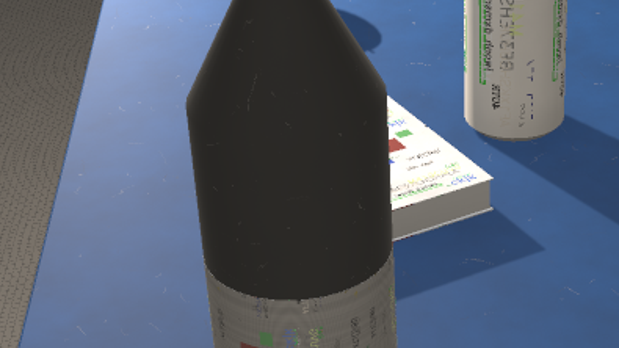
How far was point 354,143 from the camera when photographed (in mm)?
547

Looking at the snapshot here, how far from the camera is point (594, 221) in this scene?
0.899 m

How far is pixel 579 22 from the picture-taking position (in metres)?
1.191

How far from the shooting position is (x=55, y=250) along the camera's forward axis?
91.2cm

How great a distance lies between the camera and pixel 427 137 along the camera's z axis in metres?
0.966

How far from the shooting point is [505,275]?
851mm

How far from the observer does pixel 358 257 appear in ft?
1.882

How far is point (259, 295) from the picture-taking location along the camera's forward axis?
1.888ft

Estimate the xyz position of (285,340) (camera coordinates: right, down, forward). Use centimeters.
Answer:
(-1.0, 7.4, 58.4)

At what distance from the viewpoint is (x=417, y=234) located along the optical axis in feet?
2.951
